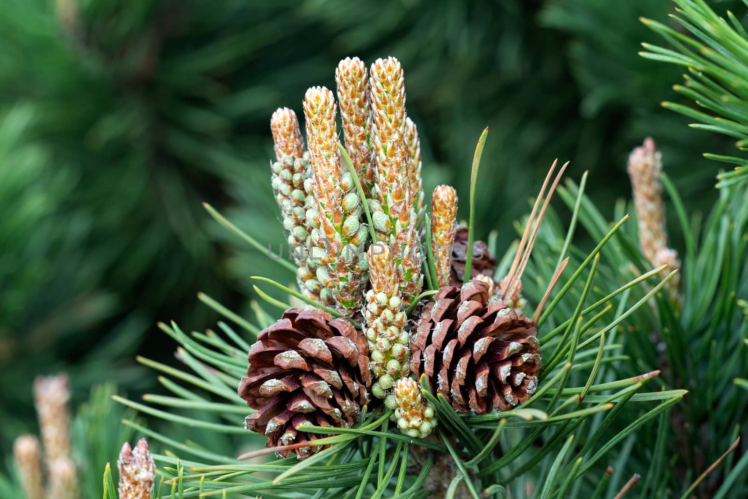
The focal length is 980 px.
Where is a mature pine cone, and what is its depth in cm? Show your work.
Position in the image: (306, 379)
Endpoints: (267, 446), (340, 319)
Apparent size = sqrt((340 - 267)**2 + (446 - 319)**2) = 146 px
Actual size ~ 4.0 cm
Distance = focal length * actual size / apparent size = 980 * 4.0 / 146 = 26.8 cm
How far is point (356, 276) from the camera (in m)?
0.278
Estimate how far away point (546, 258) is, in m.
0.343
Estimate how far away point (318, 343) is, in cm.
26.4
